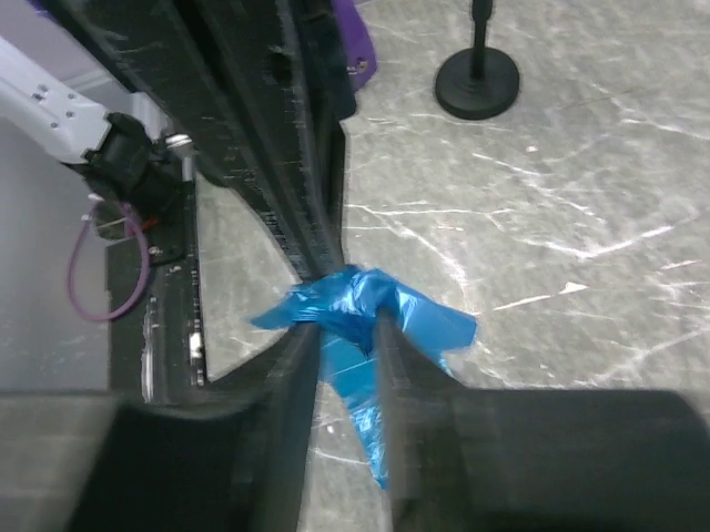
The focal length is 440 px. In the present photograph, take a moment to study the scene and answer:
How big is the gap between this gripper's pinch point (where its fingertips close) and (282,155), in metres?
0.06

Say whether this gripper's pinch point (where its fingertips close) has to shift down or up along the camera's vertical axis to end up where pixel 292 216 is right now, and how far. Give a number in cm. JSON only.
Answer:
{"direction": "up", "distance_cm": 3.3}

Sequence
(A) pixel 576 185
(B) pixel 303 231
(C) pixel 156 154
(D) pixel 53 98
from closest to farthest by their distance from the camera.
(B) pixel 303 231 → (D) pixel 53 98 → (A) pixel 576 185 → (C) pixel 156 154

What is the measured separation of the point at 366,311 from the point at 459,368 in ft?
1.13

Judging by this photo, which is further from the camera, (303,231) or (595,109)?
(595,109)

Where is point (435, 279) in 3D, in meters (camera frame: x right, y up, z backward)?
(0.081, -0.018, -0.491)

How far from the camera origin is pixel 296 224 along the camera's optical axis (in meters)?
0.14

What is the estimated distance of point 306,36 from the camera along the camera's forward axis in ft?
0.45

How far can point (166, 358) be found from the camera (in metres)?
0.52

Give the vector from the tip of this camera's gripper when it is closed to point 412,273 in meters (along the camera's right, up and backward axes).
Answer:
(0.061, 0.008, -0.349)

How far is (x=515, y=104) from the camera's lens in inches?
21.67

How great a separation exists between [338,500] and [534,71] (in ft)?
1.84

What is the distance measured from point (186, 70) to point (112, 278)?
0.54 meters

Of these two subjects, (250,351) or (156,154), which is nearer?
(250,351)

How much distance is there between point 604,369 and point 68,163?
0.60 m

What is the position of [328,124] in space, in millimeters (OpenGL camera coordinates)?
(-13, 51, -160)

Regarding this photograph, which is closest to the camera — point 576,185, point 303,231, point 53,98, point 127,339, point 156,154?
point 303,231

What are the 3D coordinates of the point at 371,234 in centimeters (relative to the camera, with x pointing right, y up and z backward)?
(1.0, 3.5, -52.6)

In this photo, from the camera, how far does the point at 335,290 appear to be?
138mm

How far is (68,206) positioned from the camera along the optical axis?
0.63 m

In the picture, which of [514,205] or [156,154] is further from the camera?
[156,154]

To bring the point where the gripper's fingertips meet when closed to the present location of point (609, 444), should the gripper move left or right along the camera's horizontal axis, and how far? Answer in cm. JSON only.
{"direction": "right", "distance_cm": 2.3}

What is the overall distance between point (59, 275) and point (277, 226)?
0.60 metres

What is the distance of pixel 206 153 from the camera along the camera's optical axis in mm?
125

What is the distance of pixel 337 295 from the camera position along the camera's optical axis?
0.449 feet

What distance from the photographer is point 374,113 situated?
587mm

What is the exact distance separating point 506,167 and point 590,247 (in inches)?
5.26
